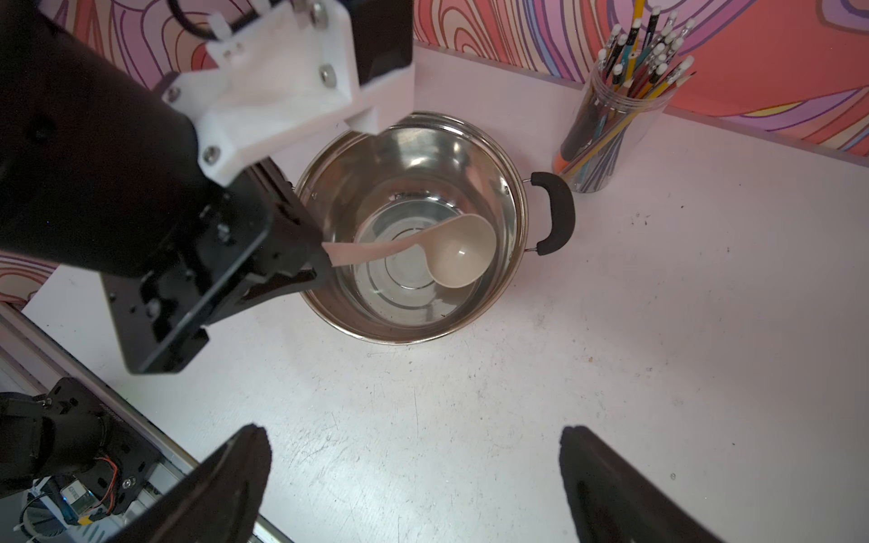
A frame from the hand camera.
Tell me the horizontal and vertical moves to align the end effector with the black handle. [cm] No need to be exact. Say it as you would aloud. Right: fourteen centimetres, then up: zero centimetres
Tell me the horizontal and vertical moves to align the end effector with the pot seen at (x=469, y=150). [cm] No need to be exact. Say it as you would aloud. Right: six centimetres, then up: five centimetres
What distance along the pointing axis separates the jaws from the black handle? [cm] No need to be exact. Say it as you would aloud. Twenty-four centimetres
